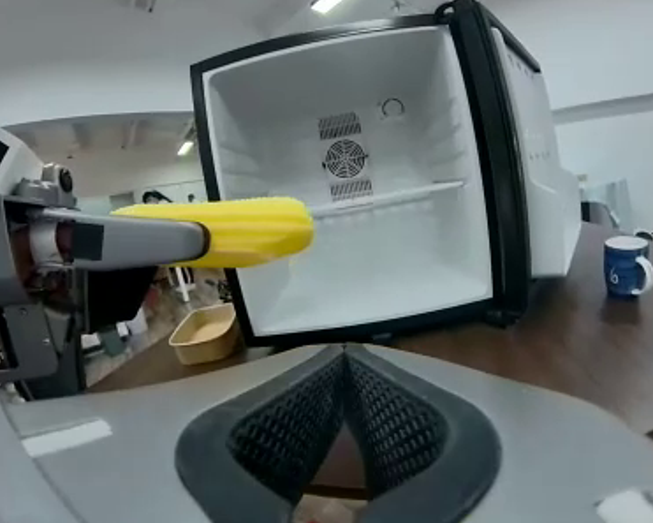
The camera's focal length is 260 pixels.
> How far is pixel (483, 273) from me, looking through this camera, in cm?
38.2 centimeters.
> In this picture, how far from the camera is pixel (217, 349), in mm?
466 millimeters.
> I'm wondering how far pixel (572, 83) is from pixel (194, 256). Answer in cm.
353.8 centimeters.
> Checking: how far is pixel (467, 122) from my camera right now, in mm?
311 millimeters.
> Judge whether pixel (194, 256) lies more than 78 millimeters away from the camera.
Yes.
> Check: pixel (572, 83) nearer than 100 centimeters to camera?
No.
